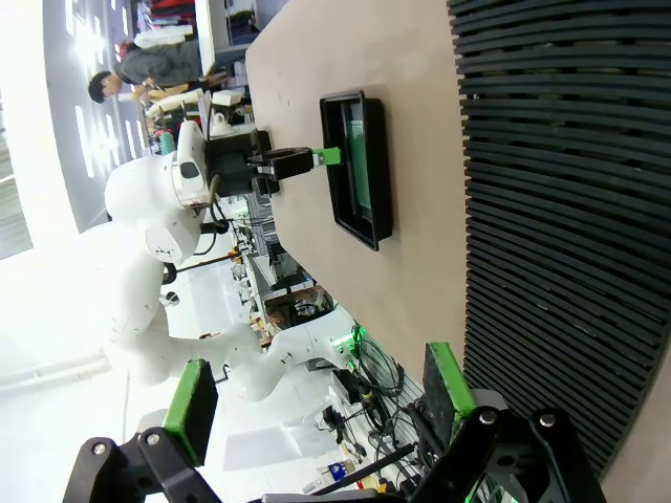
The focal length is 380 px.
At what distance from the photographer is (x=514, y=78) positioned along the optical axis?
21.0 centimetres

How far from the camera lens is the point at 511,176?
243 mm

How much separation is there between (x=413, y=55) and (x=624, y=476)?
1.340 feet

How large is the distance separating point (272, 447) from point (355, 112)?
133.2cm

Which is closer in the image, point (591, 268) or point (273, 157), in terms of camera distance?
point (591, 268)

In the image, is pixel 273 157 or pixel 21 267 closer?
pixel 273 157

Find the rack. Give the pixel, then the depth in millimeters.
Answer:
(566, 189), 202 millimeters

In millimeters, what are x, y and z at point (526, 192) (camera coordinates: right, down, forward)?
(131, -47, 238)

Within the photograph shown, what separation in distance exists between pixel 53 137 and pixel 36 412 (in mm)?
2993

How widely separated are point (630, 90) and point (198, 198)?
48.6 cm

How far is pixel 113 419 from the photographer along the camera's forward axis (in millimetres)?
3060

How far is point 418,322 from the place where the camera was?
0.474 metres

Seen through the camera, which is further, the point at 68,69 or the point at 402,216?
the point at 68,69

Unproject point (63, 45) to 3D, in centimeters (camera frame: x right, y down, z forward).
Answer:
(-323.0, -253.0, 312.1)

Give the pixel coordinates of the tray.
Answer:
(356, 169)

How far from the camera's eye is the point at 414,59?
1.074 feet

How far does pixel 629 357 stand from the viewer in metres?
0.180

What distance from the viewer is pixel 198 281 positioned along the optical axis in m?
2.876

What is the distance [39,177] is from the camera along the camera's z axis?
9.901ft
